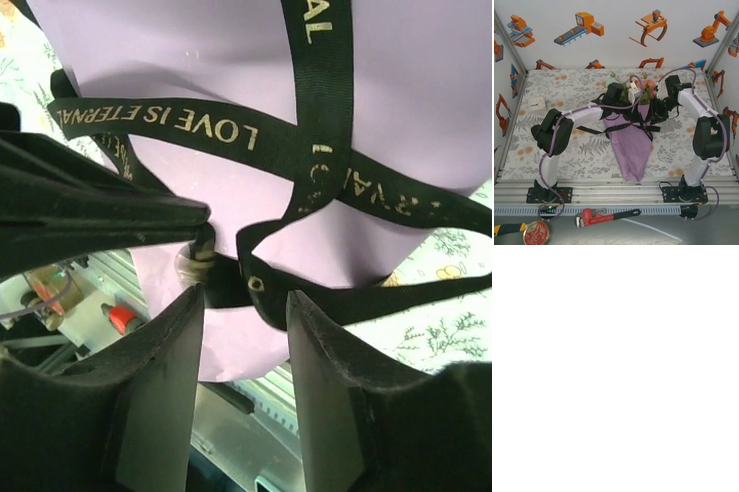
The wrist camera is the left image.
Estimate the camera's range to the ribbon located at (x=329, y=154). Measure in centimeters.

17.0 centimeters.

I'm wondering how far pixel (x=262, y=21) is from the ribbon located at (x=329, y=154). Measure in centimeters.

5.8 centimeters.

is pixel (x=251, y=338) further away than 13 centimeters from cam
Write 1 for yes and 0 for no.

1

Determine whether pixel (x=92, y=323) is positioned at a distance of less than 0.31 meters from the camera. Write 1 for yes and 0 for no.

0

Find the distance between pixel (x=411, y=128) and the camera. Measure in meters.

0.147 meters.

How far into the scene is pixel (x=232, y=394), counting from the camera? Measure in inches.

20.1 inches.

